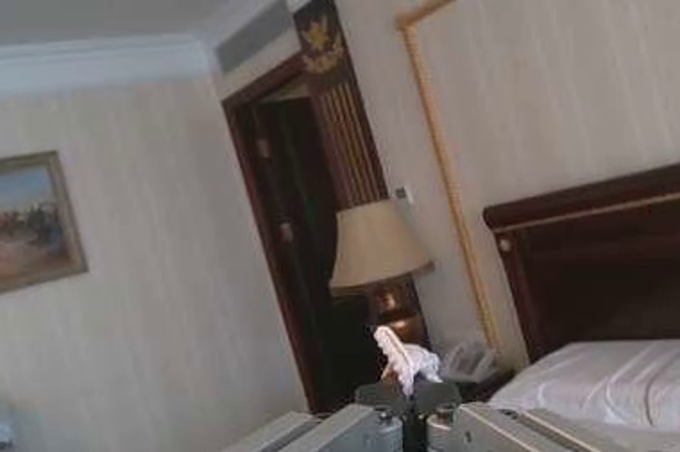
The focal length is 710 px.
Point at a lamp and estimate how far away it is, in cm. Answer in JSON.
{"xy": [382, 249], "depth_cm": 271.7}
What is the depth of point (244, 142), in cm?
389.0
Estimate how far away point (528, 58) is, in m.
2.369
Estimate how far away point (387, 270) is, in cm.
269.4
